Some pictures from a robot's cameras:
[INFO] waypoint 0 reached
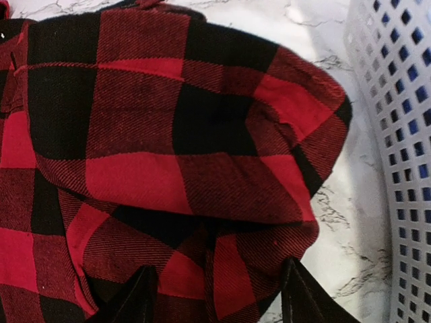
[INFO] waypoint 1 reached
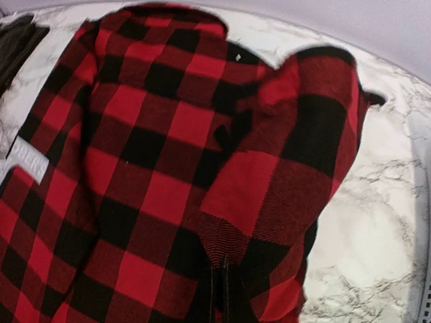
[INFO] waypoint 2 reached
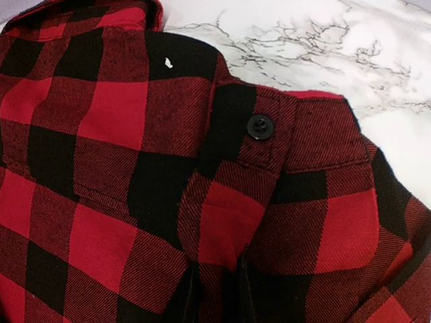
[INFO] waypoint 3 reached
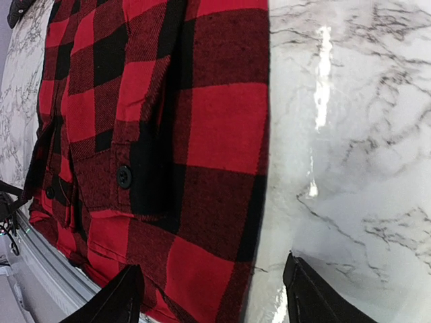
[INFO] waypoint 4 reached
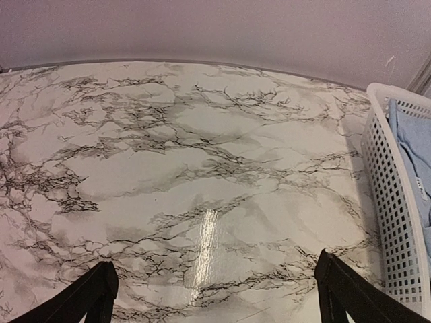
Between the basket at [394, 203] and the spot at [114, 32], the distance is 58 cm.
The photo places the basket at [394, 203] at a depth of 22 cm.
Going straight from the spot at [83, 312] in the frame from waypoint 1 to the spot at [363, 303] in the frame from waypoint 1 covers 28 cm.
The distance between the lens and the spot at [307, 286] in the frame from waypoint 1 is 18 cm.
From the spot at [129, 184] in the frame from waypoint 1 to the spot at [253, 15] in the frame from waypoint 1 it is 30 cm.
